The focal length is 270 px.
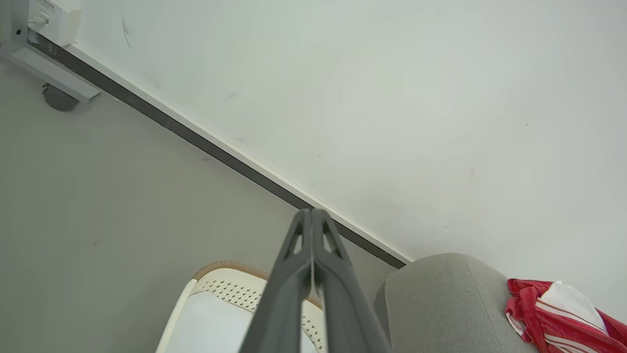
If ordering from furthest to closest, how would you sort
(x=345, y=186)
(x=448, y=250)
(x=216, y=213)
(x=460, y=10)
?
(x=448, y=250), (x=345, y=186), (x=216, y=213), (x=460, y=10)

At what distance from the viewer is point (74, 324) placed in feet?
1.199

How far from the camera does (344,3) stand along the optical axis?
555 millimetres

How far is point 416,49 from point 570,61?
1.078 feet

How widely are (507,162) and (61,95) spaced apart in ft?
3.492

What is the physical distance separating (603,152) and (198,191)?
103.4 cm

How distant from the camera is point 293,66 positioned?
0.628 m

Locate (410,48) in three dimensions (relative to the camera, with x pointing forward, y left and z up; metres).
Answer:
(0.590, -0.204, 0.270)

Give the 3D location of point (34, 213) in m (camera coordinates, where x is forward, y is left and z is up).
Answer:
(0.422, 0.473, -0.062)

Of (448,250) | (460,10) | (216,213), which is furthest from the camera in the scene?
(448,250)

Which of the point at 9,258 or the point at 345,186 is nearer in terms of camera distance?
the point at 9,258

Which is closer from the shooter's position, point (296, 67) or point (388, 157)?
point (296, 67)

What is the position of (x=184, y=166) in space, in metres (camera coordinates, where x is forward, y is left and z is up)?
(0.692, 0.333, 0.026)

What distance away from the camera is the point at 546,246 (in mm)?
876

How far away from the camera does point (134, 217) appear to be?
1.727 feet

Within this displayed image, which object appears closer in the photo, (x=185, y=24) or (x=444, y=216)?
(x=185, y=24)

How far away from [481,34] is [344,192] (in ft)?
1.613

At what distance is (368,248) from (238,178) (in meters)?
0.508

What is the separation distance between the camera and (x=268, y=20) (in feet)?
1.901

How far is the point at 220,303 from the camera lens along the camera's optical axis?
18.49 inches

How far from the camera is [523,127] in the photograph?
665 millimetres

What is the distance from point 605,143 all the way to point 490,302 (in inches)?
20.49

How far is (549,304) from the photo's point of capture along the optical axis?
471 millimetres
